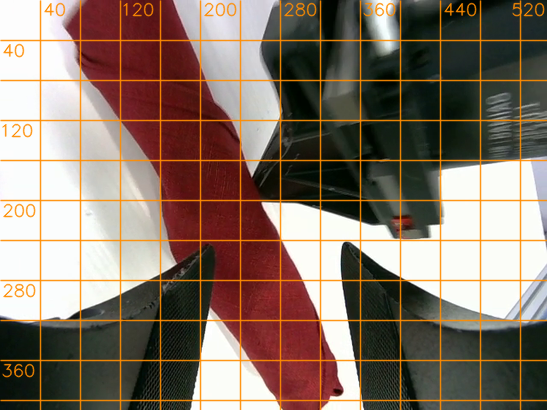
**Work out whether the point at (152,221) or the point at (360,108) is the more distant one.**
the point at (152,221)

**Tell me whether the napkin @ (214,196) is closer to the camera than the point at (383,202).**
no

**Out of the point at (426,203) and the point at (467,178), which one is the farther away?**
the point at (467,178)

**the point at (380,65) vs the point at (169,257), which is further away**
the point at (169,257)

